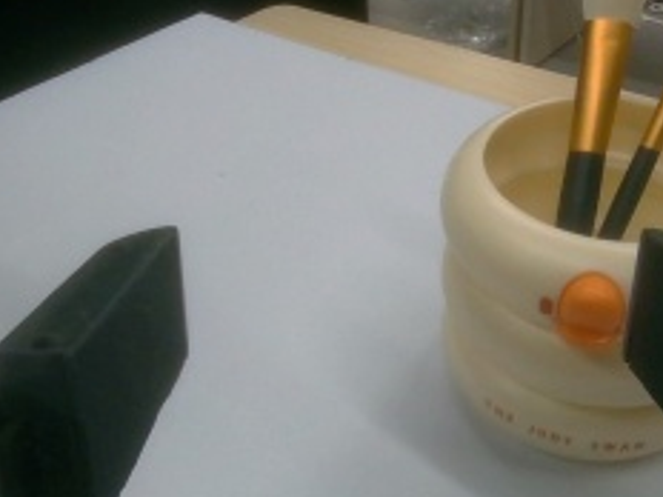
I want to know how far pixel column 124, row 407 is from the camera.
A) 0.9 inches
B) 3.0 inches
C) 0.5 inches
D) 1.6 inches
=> B
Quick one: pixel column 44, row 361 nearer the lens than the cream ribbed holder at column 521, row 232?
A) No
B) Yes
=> B
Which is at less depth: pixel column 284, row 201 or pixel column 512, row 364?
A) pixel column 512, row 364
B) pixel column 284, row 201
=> A
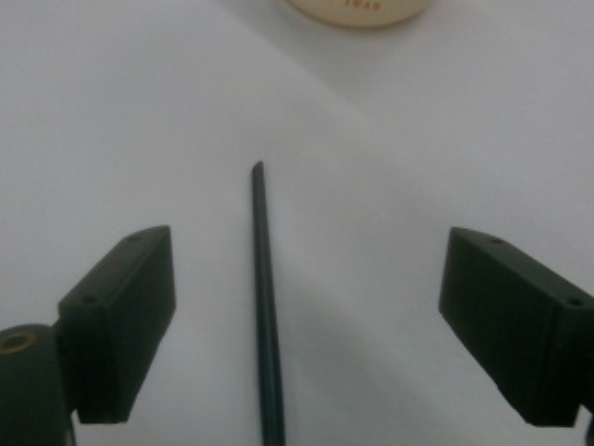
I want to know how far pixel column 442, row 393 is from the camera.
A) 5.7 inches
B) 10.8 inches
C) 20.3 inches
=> A
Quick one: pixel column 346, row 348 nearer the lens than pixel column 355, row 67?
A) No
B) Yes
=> B
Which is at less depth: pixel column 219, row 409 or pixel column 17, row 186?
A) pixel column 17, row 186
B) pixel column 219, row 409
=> B
